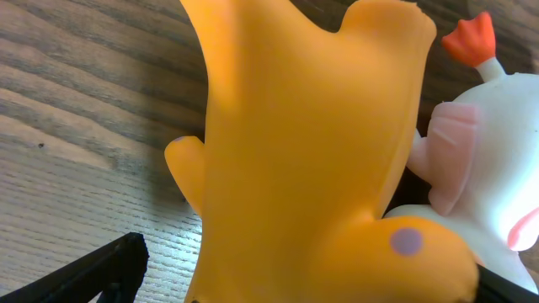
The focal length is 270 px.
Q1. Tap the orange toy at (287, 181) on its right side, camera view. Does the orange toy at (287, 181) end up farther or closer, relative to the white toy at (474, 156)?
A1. farther

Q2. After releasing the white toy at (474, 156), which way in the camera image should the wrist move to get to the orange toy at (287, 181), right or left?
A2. left

